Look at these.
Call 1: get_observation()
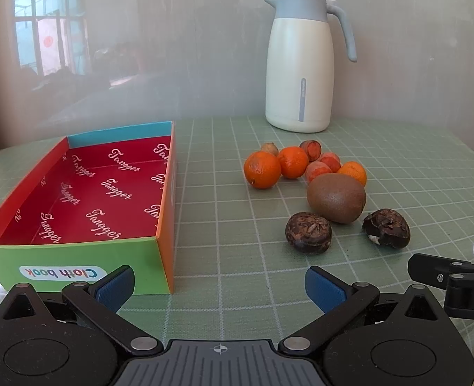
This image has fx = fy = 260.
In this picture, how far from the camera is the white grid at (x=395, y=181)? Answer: 0.326 m
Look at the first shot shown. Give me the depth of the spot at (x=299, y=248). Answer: 0.210 m
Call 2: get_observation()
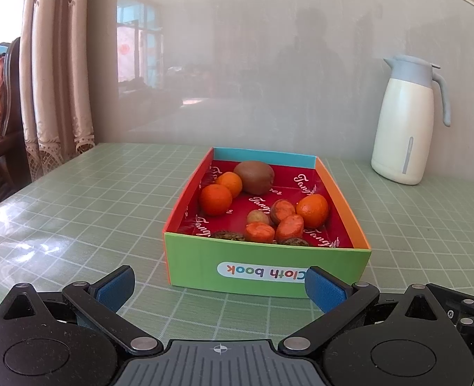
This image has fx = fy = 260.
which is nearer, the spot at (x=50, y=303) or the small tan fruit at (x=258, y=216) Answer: the spot at (x=50, y=303)
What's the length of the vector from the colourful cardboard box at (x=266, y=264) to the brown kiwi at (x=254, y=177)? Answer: 0.191 m
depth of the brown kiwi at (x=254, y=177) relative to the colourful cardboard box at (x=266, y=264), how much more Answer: 0.175 m
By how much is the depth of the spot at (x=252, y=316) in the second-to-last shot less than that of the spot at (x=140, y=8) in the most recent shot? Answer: 0.362 m
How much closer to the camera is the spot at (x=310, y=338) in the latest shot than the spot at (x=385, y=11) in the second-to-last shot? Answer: 0.375 m
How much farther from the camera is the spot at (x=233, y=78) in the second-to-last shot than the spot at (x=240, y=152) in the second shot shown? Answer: 0.125 m
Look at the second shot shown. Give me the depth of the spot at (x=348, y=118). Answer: 0.568 m
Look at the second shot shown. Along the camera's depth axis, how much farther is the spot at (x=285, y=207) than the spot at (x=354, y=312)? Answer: 0.228 m
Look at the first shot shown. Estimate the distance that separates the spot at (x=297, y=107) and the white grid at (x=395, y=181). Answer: 0.209 m
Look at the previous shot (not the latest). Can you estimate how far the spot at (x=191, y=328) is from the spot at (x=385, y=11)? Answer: 0.719 m
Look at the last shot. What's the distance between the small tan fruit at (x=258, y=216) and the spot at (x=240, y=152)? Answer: 0.145 m
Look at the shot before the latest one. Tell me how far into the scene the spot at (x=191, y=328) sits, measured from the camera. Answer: 0.156 m
